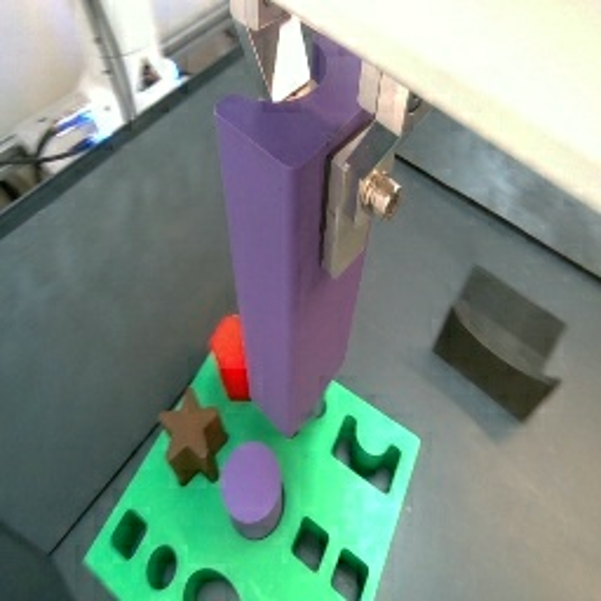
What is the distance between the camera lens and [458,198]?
601mm

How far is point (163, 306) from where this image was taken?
427 millimetres

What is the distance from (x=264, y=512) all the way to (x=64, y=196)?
30.4 centimetres

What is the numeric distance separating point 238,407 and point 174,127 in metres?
0.257

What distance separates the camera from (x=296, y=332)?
0.589 ft

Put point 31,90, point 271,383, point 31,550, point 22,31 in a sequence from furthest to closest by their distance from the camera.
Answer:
point 31,90 → point 22,31 → point 31,550 → point 271,383

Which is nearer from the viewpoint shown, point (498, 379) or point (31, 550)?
point (31, 550)

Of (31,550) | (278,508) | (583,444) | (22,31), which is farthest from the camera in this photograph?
(22,31)

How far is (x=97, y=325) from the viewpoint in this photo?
0.386m

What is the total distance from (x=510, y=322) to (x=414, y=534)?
244mm

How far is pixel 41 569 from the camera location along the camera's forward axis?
34.6 centimetres

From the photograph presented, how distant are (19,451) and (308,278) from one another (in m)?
0.344

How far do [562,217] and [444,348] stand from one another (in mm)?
256

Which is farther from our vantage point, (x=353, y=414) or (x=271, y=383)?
(x=353, y=414)

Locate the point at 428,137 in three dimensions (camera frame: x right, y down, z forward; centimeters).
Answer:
(22.7, -21.0, 61.7)

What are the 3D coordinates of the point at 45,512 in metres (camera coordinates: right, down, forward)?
(-0.246, 0.157, 0.362)

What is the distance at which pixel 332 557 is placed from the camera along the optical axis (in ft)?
1.055

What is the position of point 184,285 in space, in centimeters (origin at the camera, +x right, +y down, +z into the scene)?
(-13.1, -1.6, 44.2)

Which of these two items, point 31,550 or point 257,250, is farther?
point 31,550

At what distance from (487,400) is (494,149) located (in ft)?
1.011

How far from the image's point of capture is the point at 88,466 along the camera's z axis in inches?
15.07

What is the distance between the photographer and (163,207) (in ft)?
1.398

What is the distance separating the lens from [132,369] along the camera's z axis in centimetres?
40.8
